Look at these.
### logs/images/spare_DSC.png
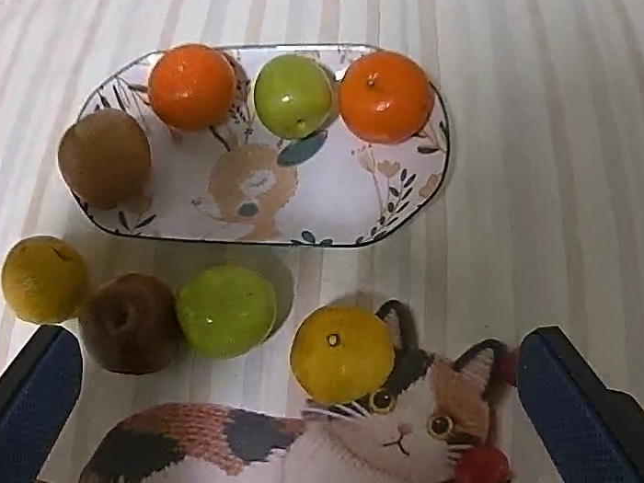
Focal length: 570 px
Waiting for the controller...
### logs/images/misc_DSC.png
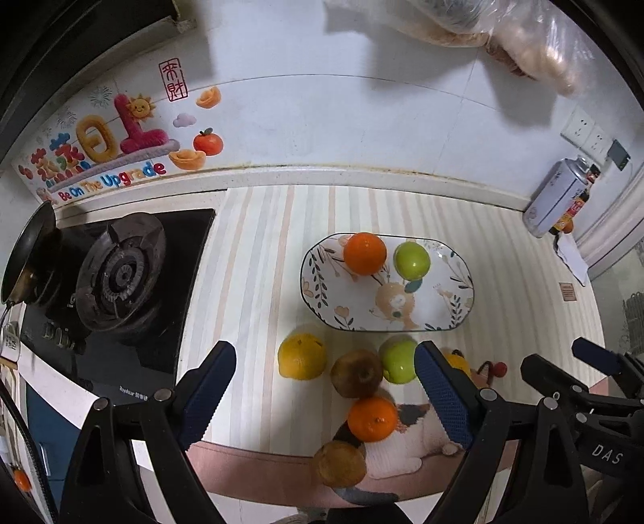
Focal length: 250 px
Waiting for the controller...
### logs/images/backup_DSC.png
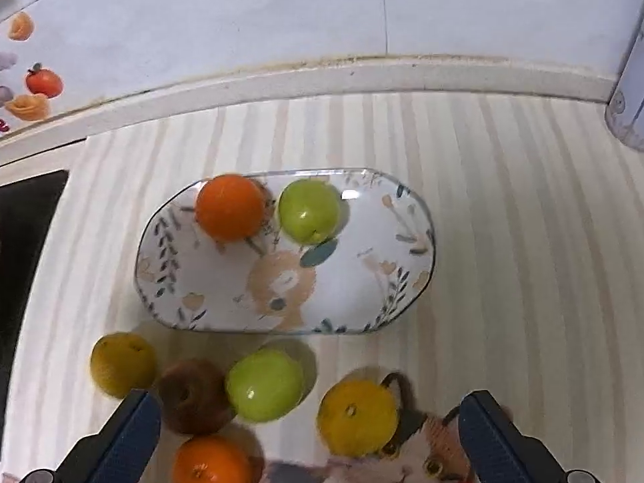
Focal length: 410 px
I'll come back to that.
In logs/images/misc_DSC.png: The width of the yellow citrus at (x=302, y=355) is 2.4 inches.
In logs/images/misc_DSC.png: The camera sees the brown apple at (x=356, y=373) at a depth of 10.6 inches.
